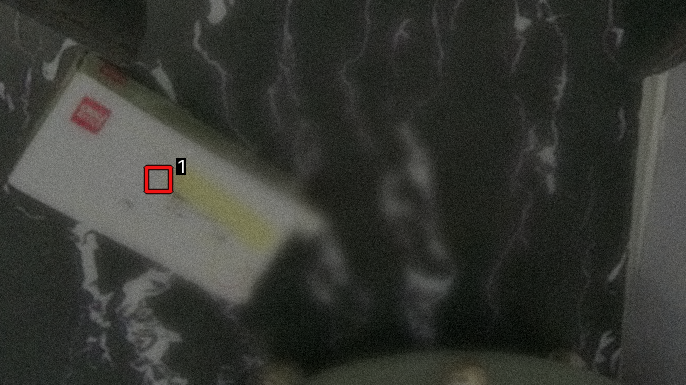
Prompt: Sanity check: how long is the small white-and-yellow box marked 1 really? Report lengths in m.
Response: 0.111 metres.

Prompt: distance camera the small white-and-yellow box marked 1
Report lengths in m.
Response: Around 0.336 metres.

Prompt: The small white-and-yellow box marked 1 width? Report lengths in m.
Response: That'd be about 0.061 metres.

